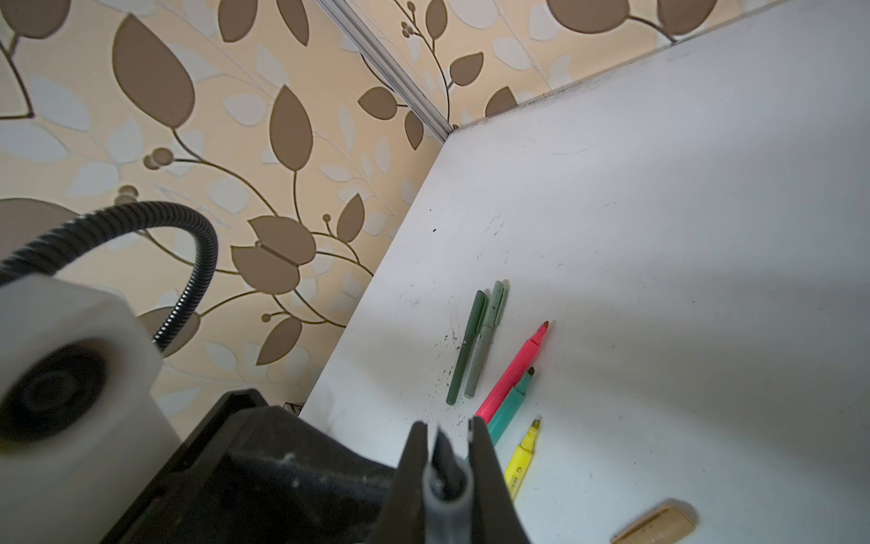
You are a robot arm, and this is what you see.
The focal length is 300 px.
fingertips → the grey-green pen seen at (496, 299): 11.6 inches
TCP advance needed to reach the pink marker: 6.9 inches
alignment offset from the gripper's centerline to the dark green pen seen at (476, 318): right: 1.7 inches; down: 5.8 inches
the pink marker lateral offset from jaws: right: 3.2 inches
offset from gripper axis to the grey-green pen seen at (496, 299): right: 2.7 inches; down: 4.8 inches
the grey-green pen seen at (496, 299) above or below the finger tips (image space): above
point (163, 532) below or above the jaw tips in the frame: below
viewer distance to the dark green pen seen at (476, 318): 15.4 inches
